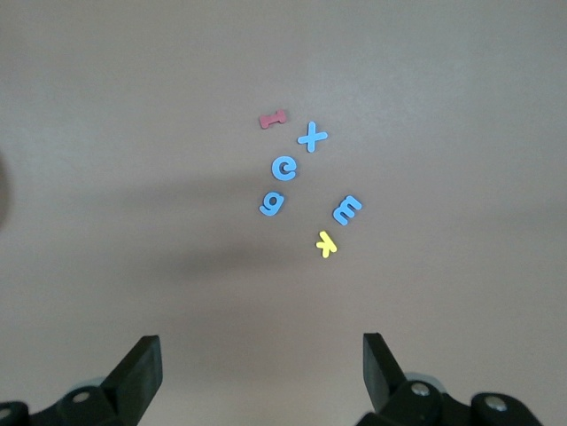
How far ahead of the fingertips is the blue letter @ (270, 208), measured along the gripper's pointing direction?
30.7 centimeters
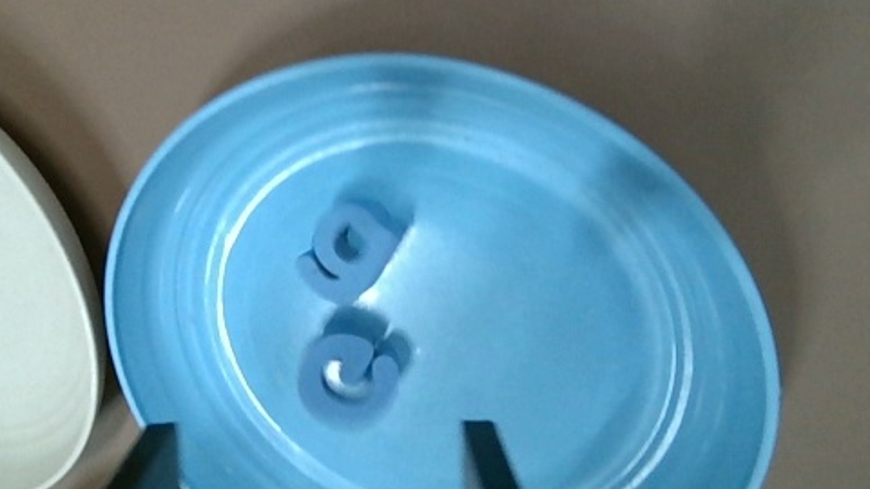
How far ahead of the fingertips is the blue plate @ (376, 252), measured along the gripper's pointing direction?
5.0 centimeters
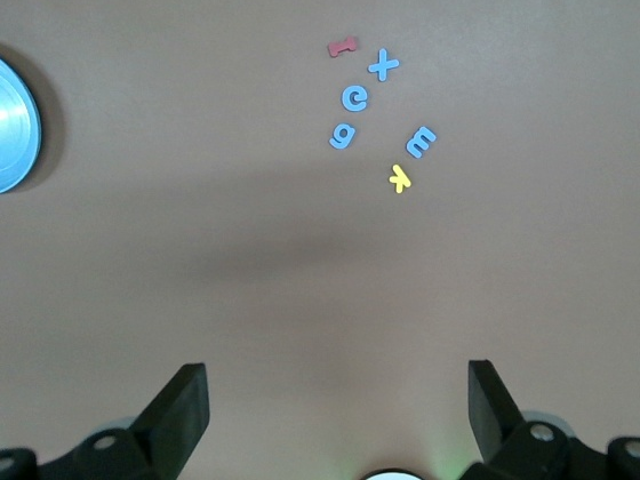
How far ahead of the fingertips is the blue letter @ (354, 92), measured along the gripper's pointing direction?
41.2 centimeters
